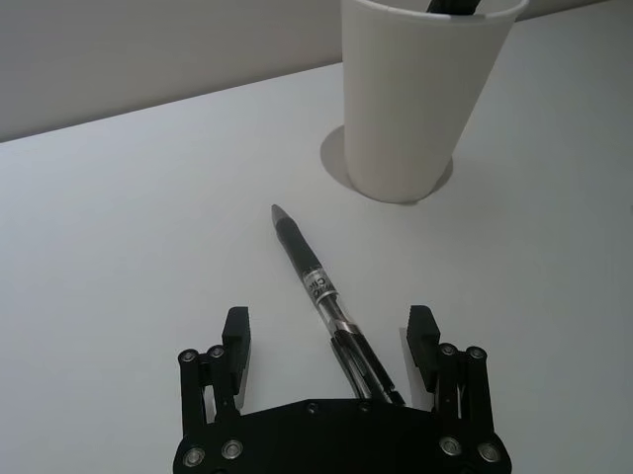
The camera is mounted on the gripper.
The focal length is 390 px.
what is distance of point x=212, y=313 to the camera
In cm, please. 19 centimetres.
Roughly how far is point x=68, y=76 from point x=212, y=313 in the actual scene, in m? 0.22 metres.
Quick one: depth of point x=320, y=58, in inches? 15 inches.
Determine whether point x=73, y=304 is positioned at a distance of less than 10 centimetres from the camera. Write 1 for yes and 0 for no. 0
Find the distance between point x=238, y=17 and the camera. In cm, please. 31 centimetres.
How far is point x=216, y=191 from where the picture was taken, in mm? 252 millimetres.
